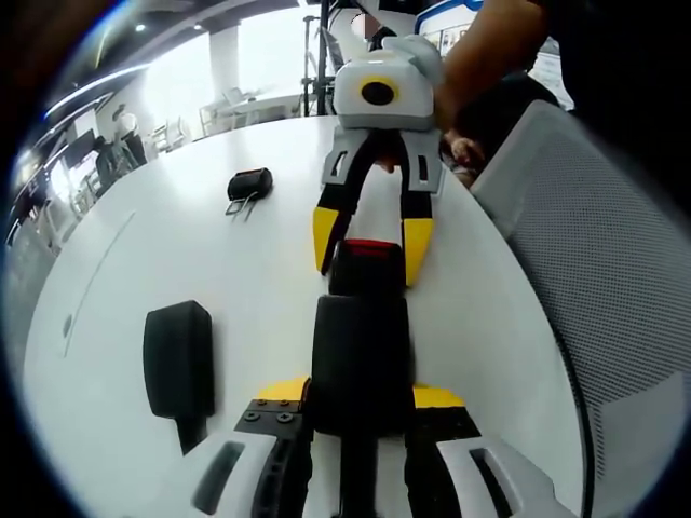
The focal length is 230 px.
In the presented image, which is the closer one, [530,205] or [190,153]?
[530,205]

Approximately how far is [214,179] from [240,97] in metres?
2.078

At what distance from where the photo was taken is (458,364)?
5.13 inches

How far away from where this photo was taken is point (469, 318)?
0.495 feet

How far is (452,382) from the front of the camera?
123 millimetres

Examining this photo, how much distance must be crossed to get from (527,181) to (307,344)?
0.285 m

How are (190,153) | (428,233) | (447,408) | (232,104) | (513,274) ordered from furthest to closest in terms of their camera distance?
(232,104), (190,153), (513,274), (428,233), (447,408)

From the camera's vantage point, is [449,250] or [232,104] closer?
[449,250]

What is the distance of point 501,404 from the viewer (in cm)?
11.0

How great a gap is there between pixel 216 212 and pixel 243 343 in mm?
182

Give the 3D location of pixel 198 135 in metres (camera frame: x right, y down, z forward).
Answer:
(-2.601, -2.325, 2.534)

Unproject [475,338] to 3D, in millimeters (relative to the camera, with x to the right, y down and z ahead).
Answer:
(83, 43, 141)

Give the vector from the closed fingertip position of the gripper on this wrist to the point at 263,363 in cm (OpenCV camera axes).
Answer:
(-6.2, -0.4, 1.3)

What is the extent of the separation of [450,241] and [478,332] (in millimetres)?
94

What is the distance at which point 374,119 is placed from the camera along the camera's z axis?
0.502 ft

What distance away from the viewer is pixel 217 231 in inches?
8.20

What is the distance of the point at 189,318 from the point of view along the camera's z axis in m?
0.115

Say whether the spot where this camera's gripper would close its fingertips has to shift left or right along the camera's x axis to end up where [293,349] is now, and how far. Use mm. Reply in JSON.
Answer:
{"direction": "left", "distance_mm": 44}

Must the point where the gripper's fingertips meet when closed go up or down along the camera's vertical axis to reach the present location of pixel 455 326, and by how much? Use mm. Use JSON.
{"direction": "up", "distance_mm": 24}

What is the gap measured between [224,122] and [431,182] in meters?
4.022

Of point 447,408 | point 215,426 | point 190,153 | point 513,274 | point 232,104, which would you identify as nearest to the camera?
point 447,408

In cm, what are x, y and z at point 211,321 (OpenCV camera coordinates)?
(-10.7, 3.2, 14.1)

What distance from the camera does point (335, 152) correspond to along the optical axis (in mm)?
174

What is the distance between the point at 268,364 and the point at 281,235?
11.9 centimetres

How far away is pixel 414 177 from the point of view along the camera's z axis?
0.520ft

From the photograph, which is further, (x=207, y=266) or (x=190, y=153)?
(x=190, y=153)

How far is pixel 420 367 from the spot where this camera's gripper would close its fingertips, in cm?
3.9
